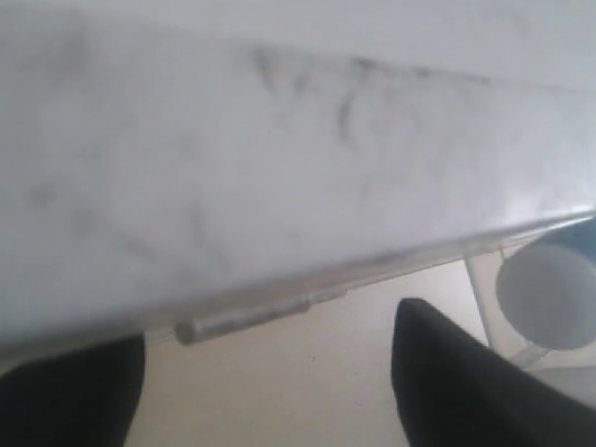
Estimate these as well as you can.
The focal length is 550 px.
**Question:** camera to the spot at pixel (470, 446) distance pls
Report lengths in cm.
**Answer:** 8.5 cm

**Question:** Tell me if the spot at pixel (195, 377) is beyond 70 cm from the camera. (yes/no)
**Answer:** no

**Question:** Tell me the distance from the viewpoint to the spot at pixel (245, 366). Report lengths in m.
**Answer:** 0.317 m

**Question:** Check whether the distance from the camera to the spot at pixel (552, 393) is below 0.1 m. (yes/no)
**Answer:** yes

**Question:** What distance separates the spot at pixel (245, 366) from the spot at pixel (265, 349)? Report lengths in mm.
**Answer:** 18 mm

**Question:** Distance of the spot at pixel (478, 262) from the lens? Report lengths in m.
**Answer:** 0.502 m

